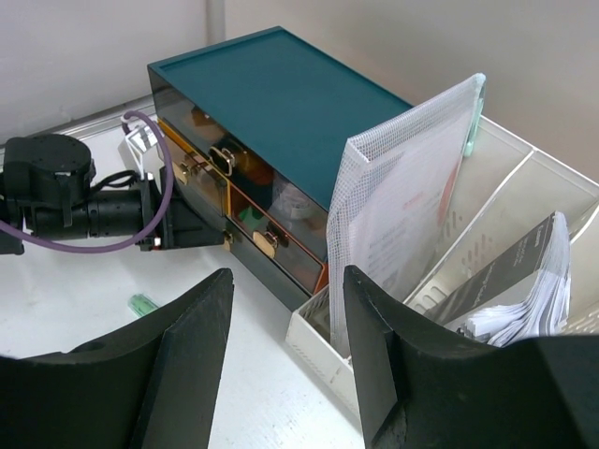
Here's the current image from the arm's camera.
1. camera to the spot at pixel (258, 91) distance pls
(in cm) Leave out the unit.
46.1
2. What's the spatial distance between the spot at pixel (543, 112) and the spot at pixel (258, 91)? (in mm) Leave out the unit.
346
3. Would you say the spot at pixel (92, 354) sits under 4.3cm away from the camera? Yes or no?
No.
